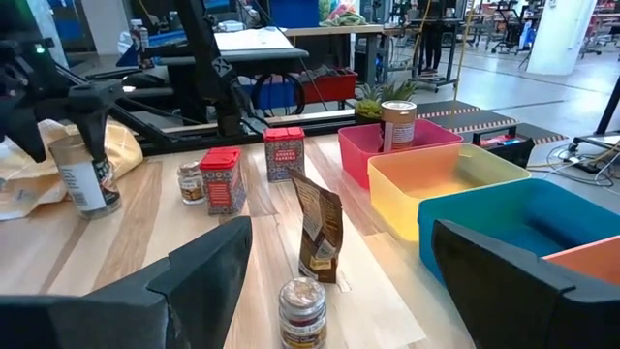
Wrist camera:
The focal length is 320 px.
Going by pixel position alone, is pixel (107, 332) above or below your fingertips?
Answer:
Below.
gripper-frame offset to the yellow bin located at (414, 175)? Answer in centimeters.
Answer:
Right by 15.1 cm, then down by 12.0 cm, then forward by 38.4 cm.
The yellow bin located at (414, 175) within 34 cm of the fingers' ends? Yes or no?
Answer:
No.
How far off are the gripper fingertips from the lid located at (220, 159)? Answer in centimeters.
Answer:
Roughly 36.1 cm.
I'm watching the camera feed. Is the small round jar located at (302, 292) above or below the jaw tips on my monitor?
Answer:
Below.
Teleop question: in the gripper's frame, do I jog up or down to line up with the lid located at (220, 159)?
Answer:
Down.
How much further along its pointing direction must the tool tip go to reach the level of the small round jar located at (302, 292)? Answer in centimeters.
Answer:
Roughly 10.9 cm.
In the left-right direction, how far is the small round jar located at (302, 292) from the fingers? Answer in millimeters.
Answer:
Left by 20 mm.
